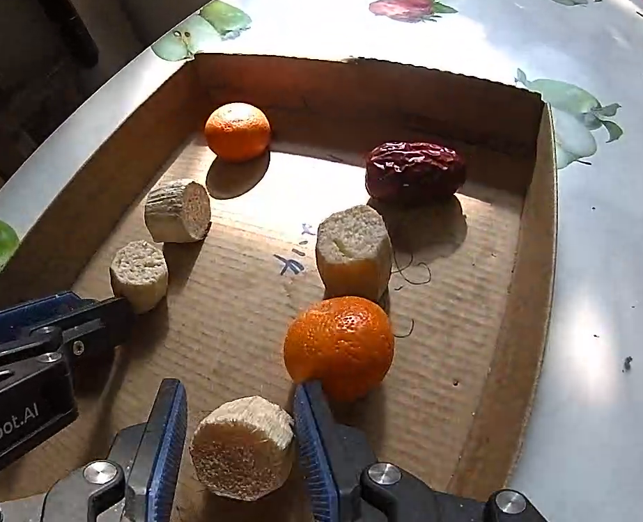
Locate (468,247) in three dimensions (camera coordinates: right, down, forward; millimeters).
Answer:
(62, -6, 172)

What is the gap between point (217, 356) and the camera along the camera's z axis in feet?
0.52

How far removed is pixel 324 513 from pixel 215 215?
0.15m

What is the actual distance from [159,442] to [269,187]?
14.3 cm

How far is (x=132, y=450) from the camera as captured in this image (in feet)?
0.26

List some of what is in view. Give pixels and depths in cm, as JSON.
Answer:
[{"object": "beige cut chunk", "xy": [242, 447], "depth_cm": 10.3}, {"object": "tray", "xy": [533, 218], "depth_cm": 15.6}]

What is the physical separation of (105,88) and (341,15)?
19.6 centimetres

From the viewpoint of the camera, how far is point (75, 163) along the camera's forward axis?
0.23 metres

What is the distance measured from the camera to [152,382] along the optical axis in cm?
15.3

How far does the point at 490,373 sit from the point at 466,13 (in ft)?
0.95

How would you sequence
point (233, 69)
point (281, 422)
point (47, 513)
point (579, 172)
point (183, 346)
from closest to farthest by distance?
point (47, 513) → point (281, 422) → point (183, 346) → point (579, 172) → point (233, 69)

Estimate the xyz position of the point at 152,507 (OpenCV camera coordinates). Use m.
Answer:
(-0.029, 0.046, 0.065)

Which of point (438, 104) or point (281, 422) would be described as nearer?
point (281, 422)

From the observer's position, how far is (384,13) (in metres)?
0.31

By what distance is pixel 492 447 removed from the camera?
109 millimetres

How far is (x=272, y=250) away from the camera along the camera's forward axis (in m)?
0.18

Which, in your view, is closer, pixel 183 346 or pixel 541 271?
pixel 541 271

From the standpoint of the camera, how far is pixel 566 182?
18.8 centimetres
